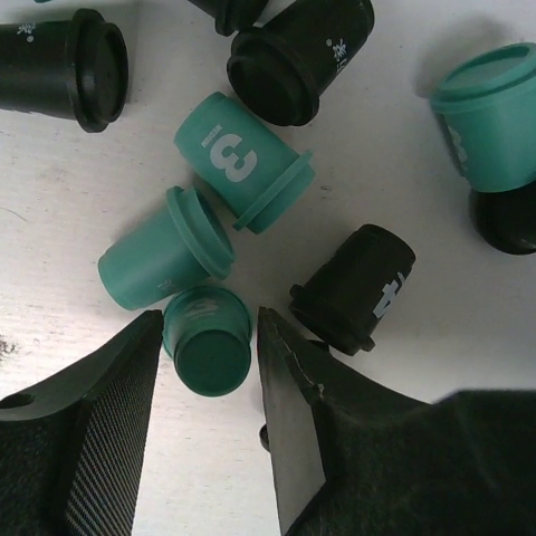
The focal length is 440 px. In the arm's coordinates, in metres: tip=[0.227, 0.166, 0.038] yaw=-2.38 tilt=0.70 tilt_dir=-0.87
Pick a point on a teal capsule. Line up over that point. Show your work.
Teal capsule: at (209, 341)
Going straight down, the gripper lands at: (193, 323)
Gap right in the picture ~ 0.005 m
Gap up in the picture ~ -0.003 m
Picture right, in the arm's axes = (cos(yaw), sin(yaw)) = (cos(-2.38), sin(-2.38)) = (-0.724, -0.690)
Picture up, in the arm's axes = (-sin(yaw), cos(yaw)) = (0.690, -0.724)
Move = gap right * picture right + gap up * picture up = 0.005 * (-0.724, -0.690) + (-0.003) * (0.690, -0.724) = (-0.006, -0.001) m
Goal = tip + move = (0.227, 0.166) + (-0.006, -0.001) = (0.221, 0.165) m
Length of the move = sqrt((-0.006)**2 + (-0.001)**2) = 0.006 m
Lined up before moving (within 0.02 m)? 0.006 < 0.02, so yes
